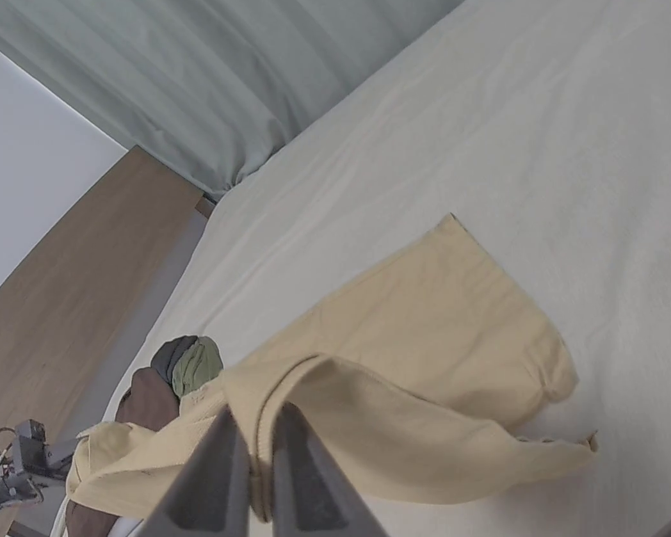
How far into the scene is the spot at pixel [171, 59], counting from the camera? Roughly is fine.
96 centimeters
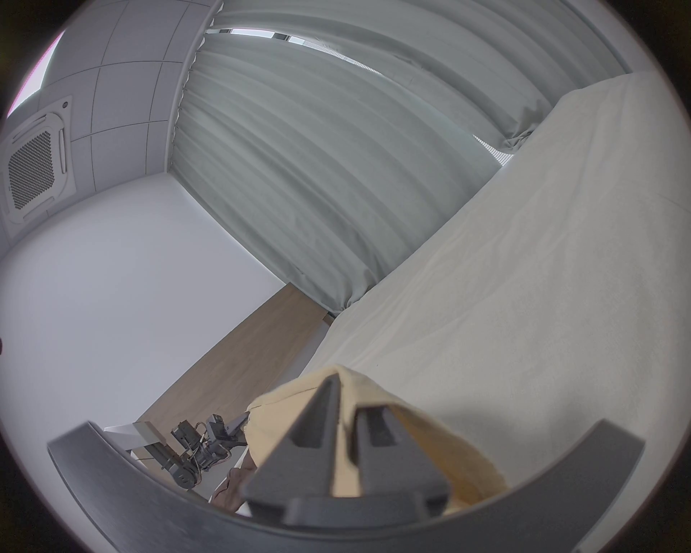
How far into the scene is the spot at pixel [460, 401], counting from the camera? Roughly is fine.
18 centimeters
